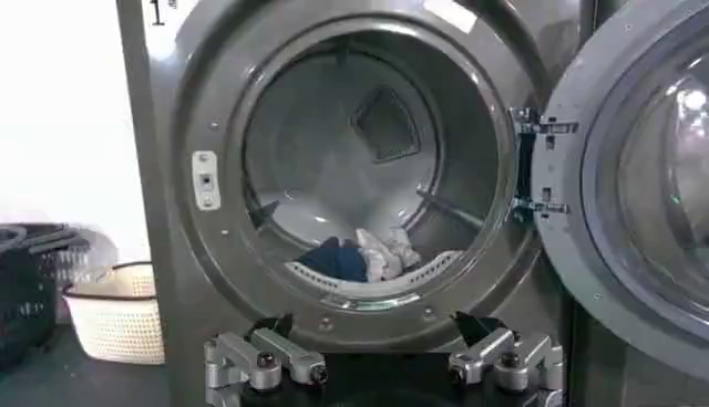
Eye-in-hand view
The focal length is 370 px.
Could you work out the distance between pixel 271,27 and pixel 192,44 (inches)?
1.9 inches
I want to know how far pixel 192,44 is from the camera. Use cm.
21.7 centimetres
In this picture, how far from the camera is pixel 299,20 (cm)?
22.5 centimetres
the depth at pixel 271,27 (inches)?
8.9 inches
